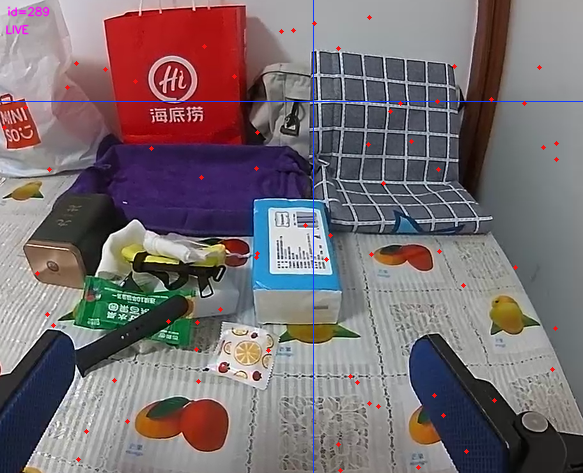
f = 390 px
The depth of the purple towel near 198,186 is 62.4 cm.
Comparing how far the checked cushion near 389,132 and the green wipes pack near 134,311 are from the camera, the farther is the checked cushion.
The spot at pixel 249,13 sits 65.7 cm from the camera.
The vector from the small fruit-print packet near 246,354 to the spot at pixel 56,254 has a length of 24.7 cm.
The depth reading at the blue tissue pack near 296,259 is 41.4 cm.
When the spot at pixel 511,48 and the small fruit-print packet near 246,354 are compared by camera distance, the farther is the spot at pixel 511,48.
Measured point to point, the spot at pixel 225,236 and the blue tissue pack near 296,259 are 15.0 cm apart.
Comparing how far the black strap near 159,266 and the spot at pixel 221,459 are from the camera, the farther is the black strap near 159,266.
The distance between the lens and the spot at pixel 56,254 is 39.9 cm.
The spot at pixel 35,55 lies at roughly 48.4 cm from the camera.
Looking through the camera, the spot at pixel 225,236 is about 52.7 cm away.
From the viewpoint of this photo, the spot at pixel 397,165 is 64.2 cm away.
